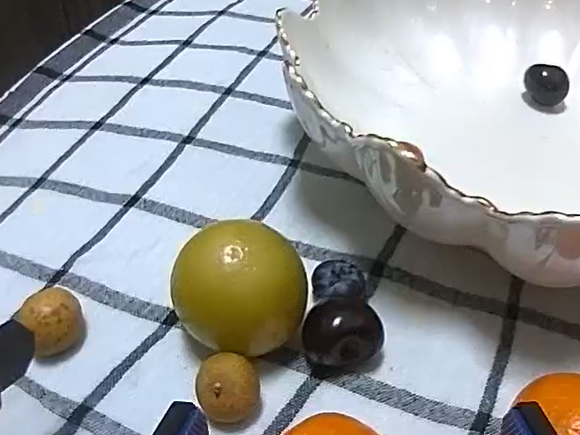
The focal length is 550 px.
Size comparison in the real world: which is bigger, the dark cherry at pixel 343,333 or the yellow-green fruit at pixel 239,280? yellow-green fruit
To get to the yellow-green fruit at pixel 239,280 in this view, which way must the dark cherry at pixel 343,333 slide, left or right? left
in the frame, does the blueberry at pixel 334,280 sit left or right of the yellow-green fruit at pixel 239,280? right
